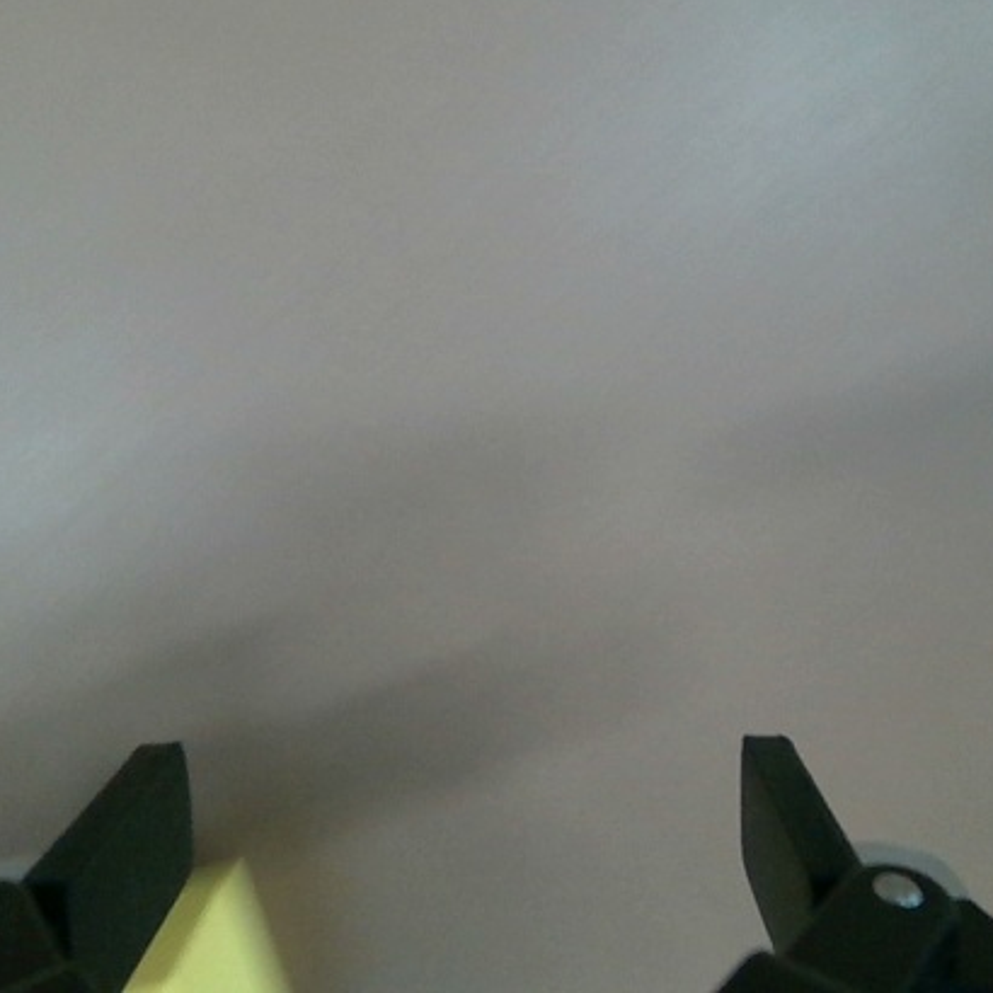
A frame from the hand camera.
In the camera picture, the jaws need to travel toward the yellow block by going down.
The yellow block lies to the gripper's left.
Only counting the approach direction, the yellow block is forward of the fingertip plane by 5.2 in.
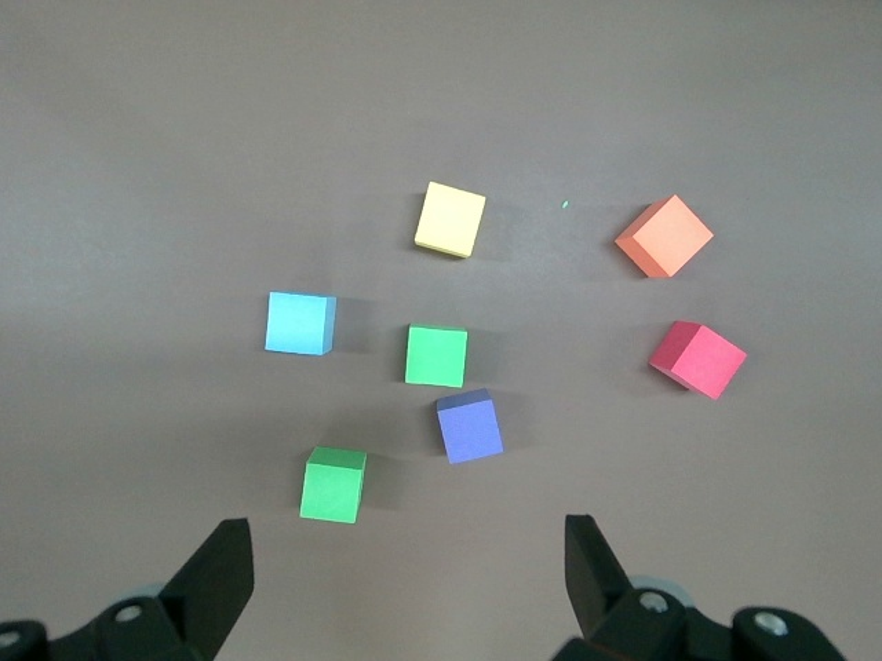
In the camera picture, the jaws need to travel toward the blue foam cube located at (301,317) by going up.
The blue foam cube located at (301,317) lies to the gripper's left.
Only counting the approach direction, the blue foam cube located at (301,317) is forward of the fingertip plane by 15.4 in.
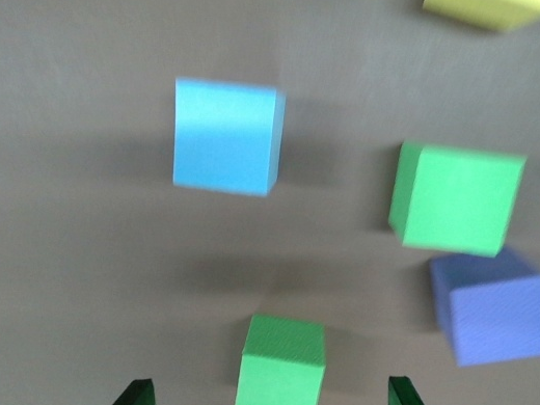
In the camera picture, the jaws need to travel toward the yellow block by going up.
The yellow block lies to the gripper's right.
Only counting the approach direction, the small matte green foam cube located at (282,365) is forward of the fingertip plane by 4.7 in.
